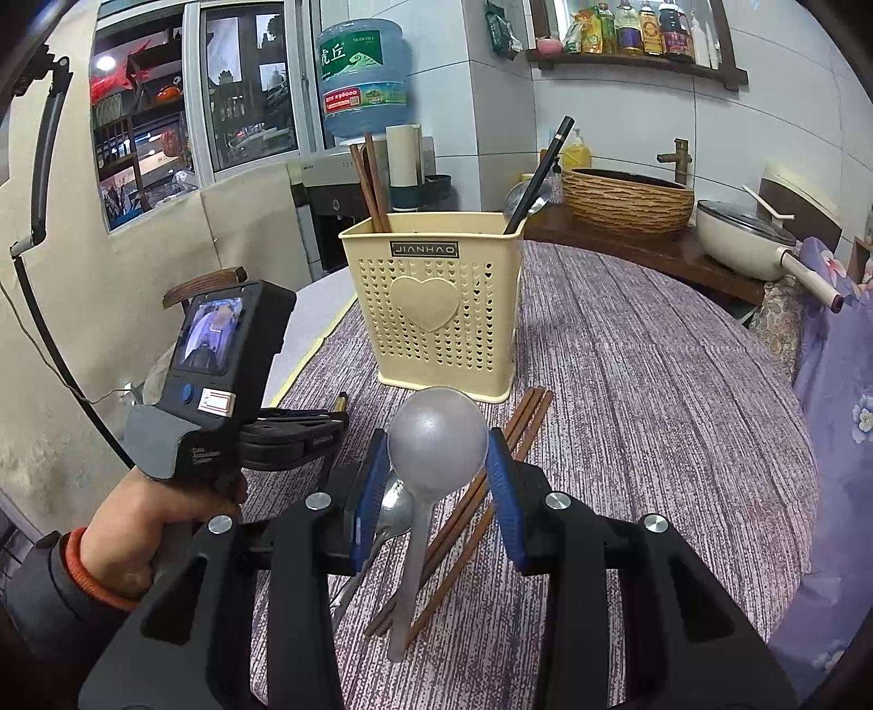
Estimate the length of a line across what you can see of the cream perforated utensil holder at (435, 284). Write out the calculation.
True size ≈ 13.4 cm
Edge pixels: (358, 299), (518, 309)
Apparent size = √((518 - 358)² + (309 - 299)²) = 160 px
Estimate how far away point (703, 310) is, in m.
0.401
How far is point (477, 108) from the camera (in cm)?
75.9
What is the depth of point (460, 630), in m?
0.146
